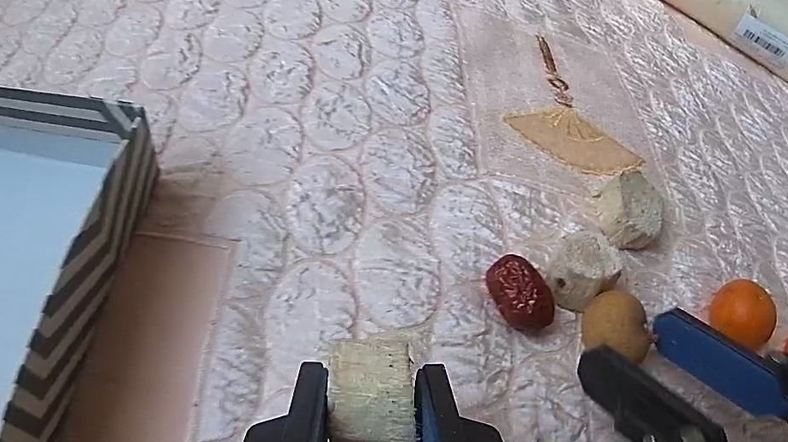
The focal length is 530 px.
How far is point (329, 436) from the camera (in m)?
0.108
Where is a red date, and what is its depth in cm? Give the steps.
Position in the image: (520, 294)
Endpoints: (499, 259), (542, 328)
Size in the image = √((542 − 499)² + (328 − 259)²) = 81 px
Real size ≈ 2.8 cm
Distance from the camera = focal length × real size ÷ size in the image = 530 × 2.8 ÷ 81 = 18.3 cm
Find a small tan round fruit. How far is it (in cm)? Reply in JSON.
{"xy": [616, 320], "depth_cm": 16.2}
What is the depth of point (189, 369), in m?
0.154
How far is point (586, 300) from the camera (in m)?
0.178
